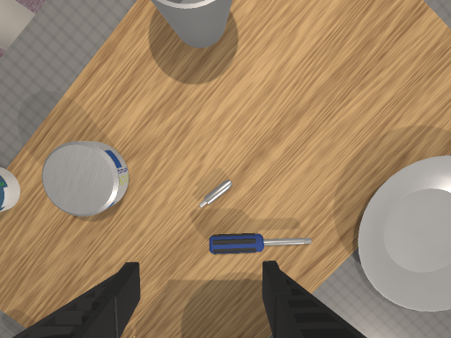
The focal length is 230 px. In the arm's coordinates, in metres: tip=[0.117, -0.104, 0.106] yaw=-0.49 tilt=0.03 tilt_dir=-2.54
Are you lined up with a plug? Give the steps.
Plug: pixel (216, 193)
Spot straight below the gripper: (214, 198)
Gap right in the picture: about 0.002 m
Gap up in the picture: about 0.008 m
Picture right, in the arm's axes = (cos(yaw), sin(yaw)) = (cos(-0.49), sin(-0.49)) = (0.882, -0.471)
Picture up, in the arm's axes = (-sin(yaw), cos(yaw)) = (0.471, 0.882)
Move = gap right * picture right + gap up * picture up = 0.002 * (0.882, -0.471) + 0.008 * (0.471, 0.882) = (0.006, 0.006) m
New position = tip + move = (0.117, -0.104) + (0.006, 0.006) = (0.123, -0.098) m
Distance to move = sqrt(0.006^2 + 0.006^2) = 0.008 m
Lined up (within 0.02 m)? 0.008 < 0.02, so yes
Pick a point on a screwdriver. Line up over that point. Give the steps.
Screwdriver: pixel (247, 243)
Spot straight below the gripper: (214, 198)
Gap right in the picture: about 0.040 m
Gap up in the picture: about -0.051 m
Picture right, in the arm's axes = (cos(yaw), sin(yaw)) = (cos(-0.49), sin(-0.49)) = (0.882, -0.471)
Picture up, in the arm's axes = (-sin(yaw), cos(yaw)) = (0.471, 0.882)
Move = gap right * picture right + gap up * picture up = 0.040 * (0.882, -0.471) + (-0.051) * (0.471, 0.882) = (0.011, -0.064) m
New position = tip + move = (0.117, -0.104) + (0.011, -0.064) = (0.128, -0.168) m
Distance to move = sqrt(0.011^2 + (-0.064)^2) = 0.065 m
Lined up already (within 0.02 m)? 0.065 >= 0.02, so no
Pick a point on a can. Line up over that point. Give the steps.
Can: pixel (85, 177)
Spot straight below the gripper: (214, 198)
Gap right in the picture: about -0.140 m
Gap up in the picture: about 0.032 m
Picture right, in the arm's axes = (cos(yaw), sin(yaw)) = (cos(-0.49), sin(-0.49)) = (0.882, -0.471)
Picture up, in the arm's axes = (-sin(yaw), cos(yaw)) = (0.471, 0.882)
Move = gap right * picture right + gap up * picture up = -0.140 * (0.882, -0.471) + 0.032 * (0.471, 0.882) = (-0.108, 0.094) m
New position = tip + move = (0.117, -0.104) + (-0.108, 0.094) = (0.009, -0.010) m
Distance to move = sqrt((-0.108)^2 + 0.094^2) = 0.143 m
Lined up already (within 0.02 m)? 0.143 >= 0.02, so no
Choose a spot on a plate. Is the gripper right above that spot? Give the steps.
Plate: pixel (410, 236)
Spot straight below the gripper: (214, 198)
Gap right in the picture: about 0.251 m
Gap up in the picture: about -0.051 m
Picture right, in the arm's axes = (cos(yaw), sin(yaw)) = (cos(-0.49), sin(-0.49)) = (0.882, -0.471)
Picture up, in the arm's axes = (-sin(yaw), cos(yaw)) = (0.471, 0.882)
Move = gap right * picture right + gap up * picture up = 0.251 * (0.882, -0.471) + (-0.051) * (0.471, 0.882) = (0.197, -0.163) m
New position = tip + move = (0.117, -0.104) + (0.197, -0.163) = (0.314, -0.267) m
Distance to move = sqrt(0.197^2 + (-0.163)^2) = 0.256 m
Lined up (within 0.02 m)? 0.256 >= 0.02, so no
